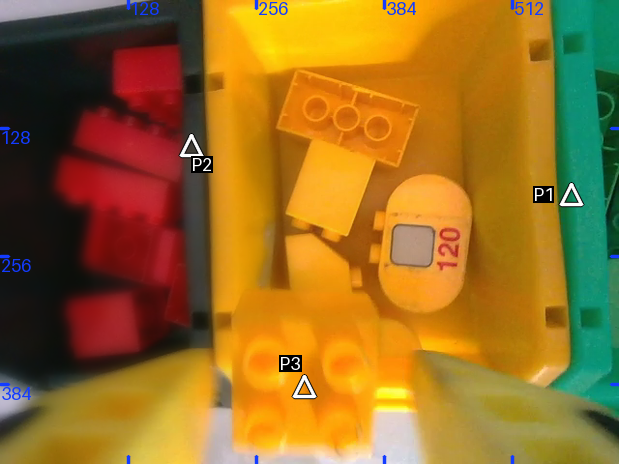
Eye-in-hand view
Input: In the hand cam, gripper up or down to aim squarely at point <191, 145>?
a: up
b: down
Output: a
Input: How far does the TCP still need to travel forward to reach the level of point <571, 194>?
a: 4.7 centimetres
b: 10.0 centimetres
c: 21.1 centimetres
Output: a
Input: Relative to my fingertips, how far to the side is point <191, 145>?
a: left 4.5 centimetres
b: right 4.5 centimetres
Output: a
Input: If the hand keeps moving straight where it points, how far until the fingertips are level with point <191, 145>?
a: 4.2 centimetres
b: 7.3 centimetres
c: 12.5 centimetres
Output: b
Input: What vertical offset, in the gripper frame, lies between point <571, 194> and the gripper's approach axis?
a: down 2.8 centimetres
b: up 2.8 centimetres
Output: b
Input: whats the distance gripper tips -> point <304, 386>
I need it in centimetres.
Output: 0.6 centimetres
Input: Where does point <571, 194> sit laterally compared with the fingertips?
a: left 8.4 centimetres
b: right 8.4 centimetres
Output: b
